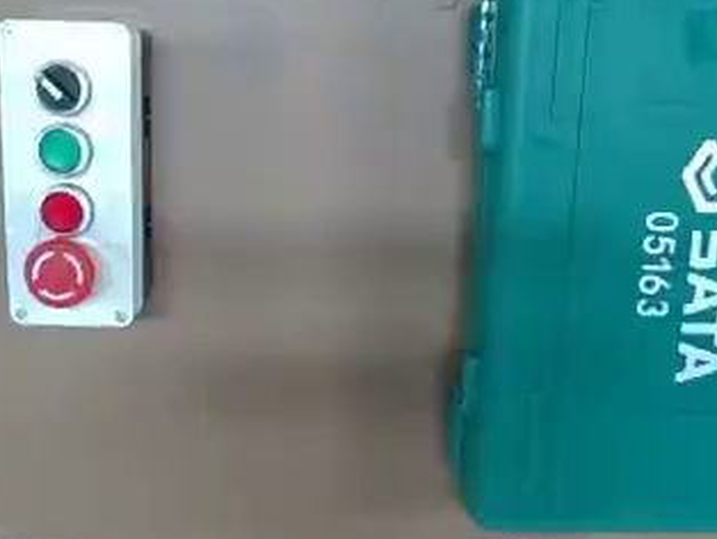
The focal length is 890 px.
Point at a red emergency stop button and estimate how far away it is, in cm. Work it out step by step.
Pixel: (58, 263)
Endpoints: (23, 272), (94, 272)
Size in the image = 94 - 23 = 71 px
Real size ~ 3.8 cm
Distance = focal length * real size / size in the image = 890 * 3.8 / 71 = 47.6 cm
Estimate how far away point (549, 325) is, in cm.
50.7
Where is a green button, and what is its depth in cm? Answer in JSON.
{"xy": [62, 151], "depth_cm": 47.7}
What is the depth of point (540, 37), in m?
0.472
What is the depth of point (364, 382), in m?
0.590
